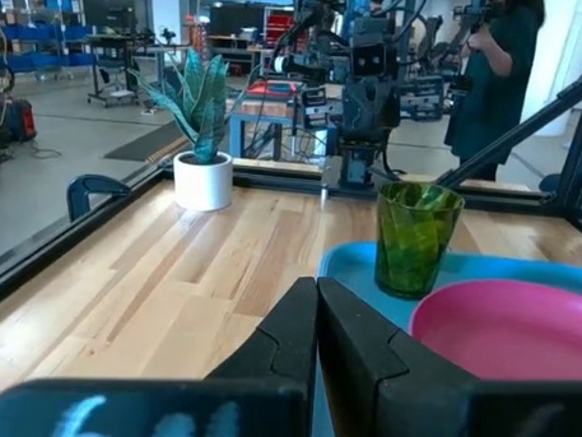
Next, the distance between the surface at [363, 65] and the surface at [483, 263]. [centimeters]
30.0 cm.
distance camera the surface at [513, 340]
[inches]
16.0 in.
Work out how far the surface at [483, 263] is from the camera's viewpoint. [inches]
20.7 in.
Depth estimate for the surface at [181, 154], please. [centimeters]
68.4 cm.
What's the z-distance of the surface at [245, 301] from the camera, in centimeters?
44.7 cm.
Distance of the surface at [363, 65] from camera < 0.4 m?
No.
